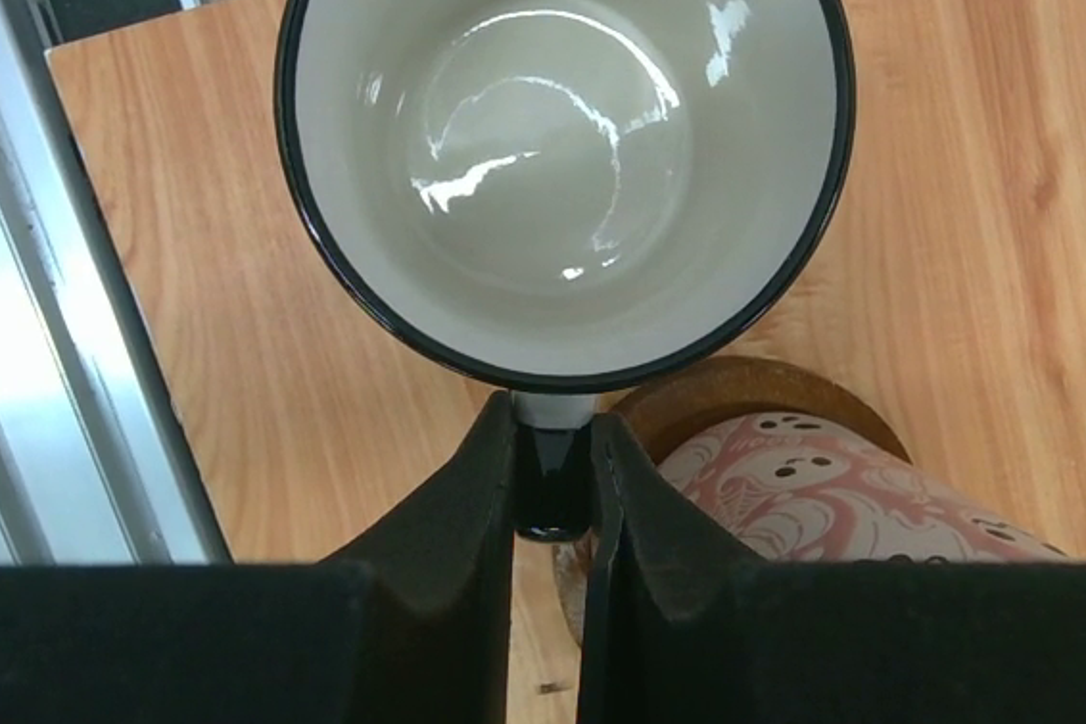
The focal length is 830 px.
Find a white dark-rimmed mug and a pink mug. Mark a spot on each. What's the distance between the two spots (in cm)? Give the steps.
White dark-rimmed mug: pixel (566, 104), depth ≈ 14.8 cm
Pink mug: pixel (845, 504), depth ≈ 15.3 cm
Difference across the image ≈ 8.9 cm
Depth difference = 15.3 - 14.8 = 0.5 cm
Total distance = sqrt(difference across the image^2 + depth difference^2) = sqrt(8.9^2 + 0.5^2) = 8.9 cm
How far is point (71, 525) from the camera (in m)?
0.225
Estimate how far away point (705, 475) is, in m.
0.195
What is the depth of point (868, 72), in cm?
23.2
